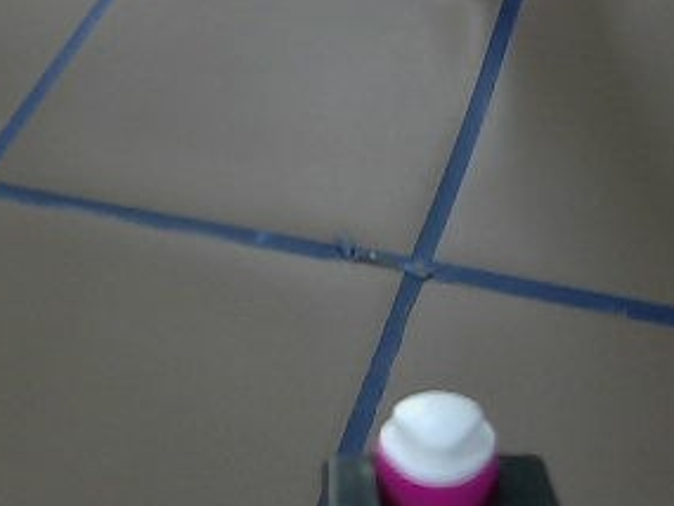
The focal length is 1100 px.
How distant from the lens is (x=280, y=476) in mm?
454

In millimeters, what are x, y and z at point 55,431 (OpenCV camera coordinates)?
(-120, 76, 484)

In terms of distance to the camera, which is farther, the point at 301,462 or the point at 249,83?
the point at 249,83

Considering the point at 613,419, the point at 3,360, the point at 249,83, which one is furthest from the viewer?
the point at 249,83

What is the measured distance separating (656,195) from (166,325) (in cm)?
23.4

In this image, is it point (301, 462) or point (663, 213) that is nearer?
point (301, 462)

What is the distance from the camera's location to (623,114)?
544 mm

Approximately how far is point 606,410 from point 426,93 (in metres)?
0.20

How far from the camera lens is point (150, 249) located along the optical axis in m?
0.54

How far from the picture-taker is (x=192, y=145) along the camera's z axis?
58.0 cm

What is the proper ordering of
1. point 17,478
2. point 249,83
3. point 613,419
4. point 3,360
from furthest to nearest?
point 249,83
point 3,360
point 17,478
point 613,419

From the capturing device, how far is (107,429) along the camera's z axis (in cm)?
48.1

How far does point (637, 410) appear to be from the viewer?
0.45m

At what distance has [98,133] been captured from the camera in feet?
1.96

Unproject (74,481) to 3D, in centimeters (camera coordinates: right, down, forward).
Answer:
(-10.8, 9.3, 46.8)

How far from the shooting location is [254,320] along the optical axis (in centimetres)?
50.4

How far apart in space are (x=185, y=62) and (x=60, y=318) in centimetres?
17.5

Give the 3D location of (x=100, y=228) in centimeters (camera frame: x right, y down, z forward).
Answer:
(-11.8, -1.3, 55.4)

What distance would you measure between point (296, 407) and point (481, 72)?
0.21m

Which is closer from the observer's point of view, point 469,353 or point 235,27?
point 469,353

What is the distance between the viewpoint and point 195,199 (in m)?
0.56

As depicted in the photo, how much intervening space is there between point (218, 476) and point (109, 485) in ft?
0.15

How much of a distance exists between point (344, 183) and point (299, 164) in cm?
2.8
